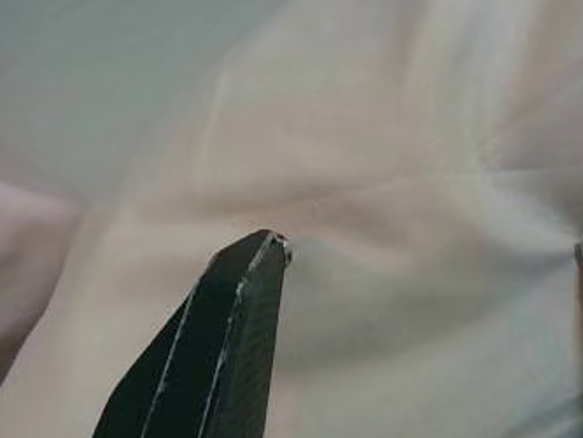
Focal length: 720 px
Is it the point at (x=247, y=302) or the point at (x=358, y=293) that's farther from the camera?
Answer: point at (x=358, y=293)
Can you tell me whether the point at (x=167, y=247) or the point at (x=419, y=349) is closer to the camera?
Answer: point at (x=419, y=349)
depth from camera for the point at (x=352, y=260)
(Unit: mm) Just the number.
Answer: 116
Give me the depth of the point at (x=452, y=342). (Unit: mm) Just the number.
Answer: 108
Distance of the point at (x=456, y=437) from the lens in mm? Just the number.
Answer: 102
